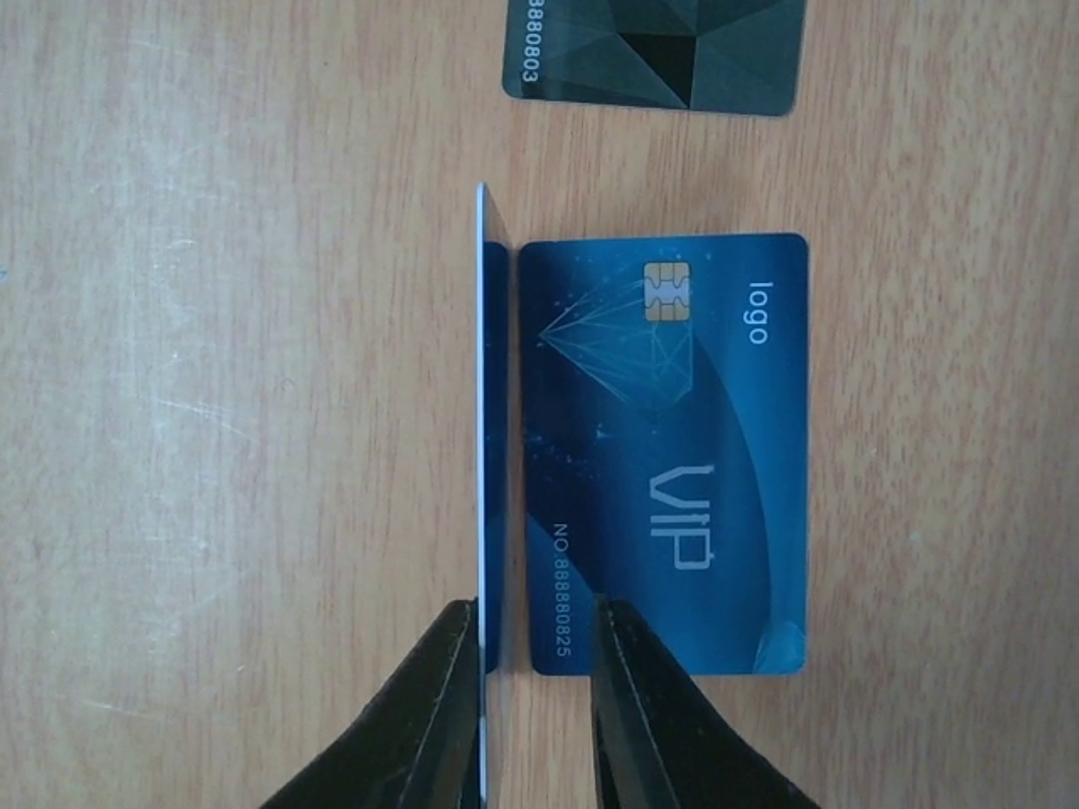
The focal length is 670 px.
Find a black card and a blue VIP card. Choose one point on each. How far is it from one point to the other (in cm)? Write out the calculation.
Black card: pixel (658, 51), depth: about 12.0 cm
Blue VIP card: pixel (675, 455), depth: about 12.6 cm
Gap in the image plane: about 7.5 cm
Depth gap = 12.6 - 12.0 = 0.6 cm
Distance = sqrt(gap in the image plane^2 + depth gap^2) = sqrt(7.5^2 + 0.6^2) = 7.5 cm
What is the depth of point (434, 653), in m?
0.074
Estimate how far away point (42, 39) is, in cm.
12.7
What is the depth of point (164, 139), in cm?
12.7
